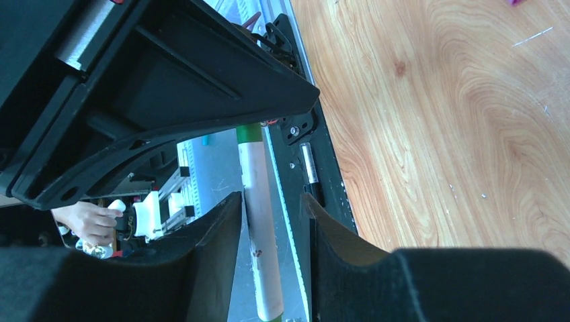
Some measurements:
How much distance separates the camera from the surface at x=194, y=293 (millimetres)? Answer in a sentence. That's 67 mm.
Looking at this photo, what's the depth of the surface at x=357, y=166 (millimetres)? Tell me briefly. Roughly 337 mm from the viewpoint.
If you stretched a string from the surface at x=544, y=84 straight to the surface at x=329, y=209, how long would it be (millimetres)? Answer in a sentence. I get 241 mm.
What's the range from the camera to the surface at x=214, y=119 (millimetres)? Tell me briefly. Close to 124 mm.
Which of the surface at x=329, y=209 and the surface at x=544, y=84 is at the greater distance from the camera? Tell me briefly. the surface at x=329, y=209
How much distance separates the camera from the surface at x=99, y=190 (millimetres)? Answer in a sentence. It's 137 mm away.
